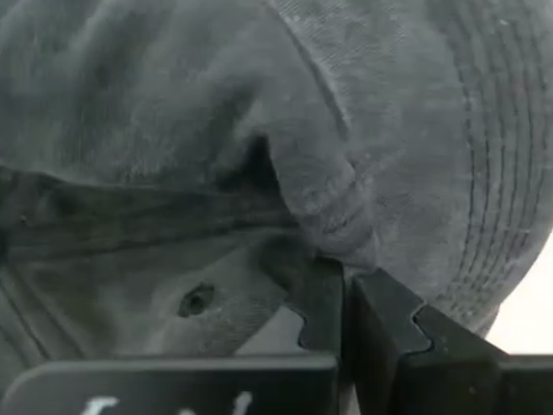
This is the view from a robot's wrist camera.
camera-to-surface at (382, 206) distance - 104 mm.
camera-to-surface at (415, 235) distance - 108 mm.
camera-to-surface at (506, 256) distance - 117 mm.
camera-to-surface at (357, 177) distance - 100 mm.
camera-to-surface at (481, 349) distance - 59 mm.
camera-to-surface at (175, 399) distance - 36 mm.
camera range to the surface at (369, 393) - 79 mm.
